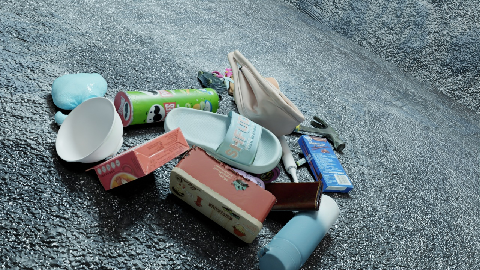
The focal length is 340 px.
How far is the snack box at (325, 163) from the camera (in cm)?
84.6
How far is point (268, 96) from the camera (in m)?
0.78
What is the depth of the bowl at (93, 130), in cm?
57.5
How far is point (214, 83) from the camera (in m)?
0.95
